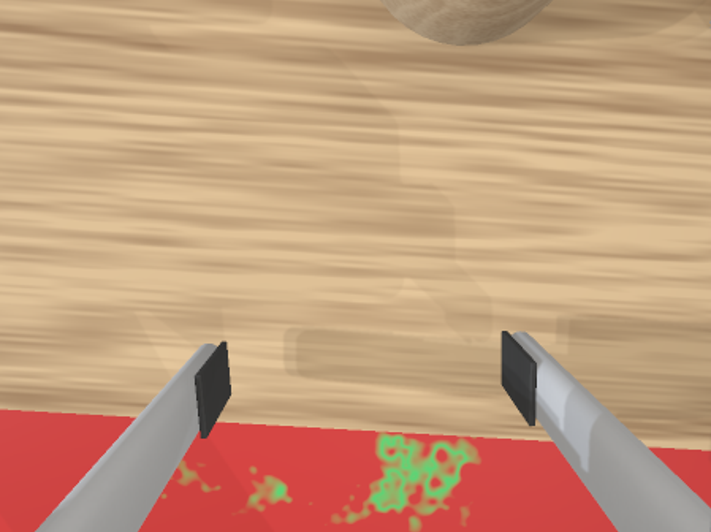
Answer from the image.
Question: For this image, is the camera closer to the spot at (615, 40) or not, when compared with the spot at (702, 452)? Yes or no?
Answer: yes

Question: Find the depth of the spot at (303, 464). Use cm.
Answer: 15.7 centimetres

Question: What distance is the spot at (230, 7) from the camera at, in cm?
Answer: 13.4 centimetres

